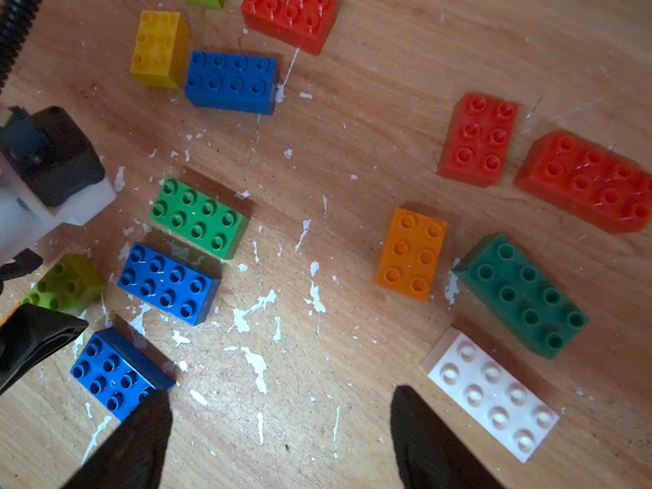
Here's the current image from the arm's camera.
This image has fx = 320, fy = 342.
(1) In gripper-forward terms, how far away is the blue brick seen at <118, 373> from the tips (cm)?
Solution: 8.9
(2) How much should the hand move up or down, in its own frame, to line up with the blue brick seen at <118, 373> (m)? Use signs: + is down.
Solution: 0.094
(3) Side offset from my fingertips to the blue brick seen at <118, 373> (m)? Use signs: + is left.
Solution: 0.114
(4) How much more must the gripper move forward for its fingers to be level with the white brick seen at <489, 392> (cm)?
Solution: 6.1
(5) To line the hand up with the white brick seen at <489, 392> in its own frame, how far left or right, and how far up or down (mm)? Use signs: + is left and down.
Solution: (-116, 73)
